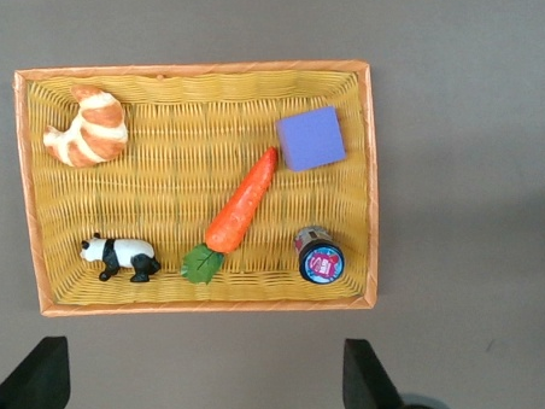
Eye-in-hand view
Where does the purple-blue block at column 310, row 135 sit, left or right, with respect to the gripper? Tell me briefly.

Going by the photo, right.

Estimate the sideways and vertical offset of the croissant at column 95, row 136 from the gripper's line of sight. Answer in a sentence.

Adjust 14.9 cm left and 9.0 cm up.

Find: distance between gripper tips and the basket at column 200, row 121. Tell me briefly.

About 44.0 cm from the basket at column 200, row 121.

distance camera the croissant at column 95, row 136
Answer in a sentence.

It's about 53.0 cm away.

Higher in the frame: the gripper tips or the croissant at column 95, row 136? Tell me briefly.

In the frame, the croissant at column 95, row 136 appears higher than the gripper tips.

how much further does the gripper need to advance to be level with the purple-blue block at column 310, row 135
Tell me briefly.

Approx. 36.1 cm.

